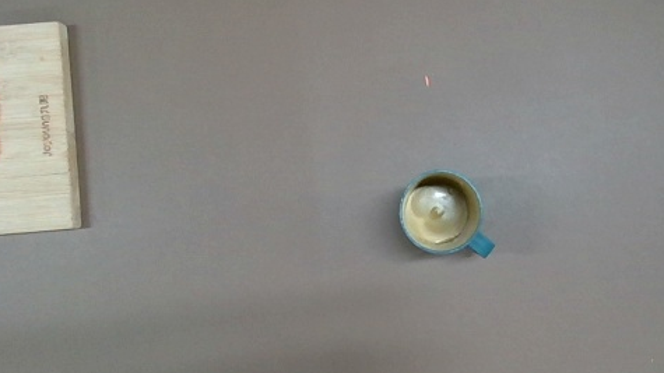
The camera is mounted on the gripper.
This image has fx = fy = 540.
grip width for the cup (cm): 9.0
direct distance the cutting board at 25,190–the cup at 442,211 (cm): 47.9
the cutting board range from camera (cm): 61.5
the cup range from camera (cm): 62.1
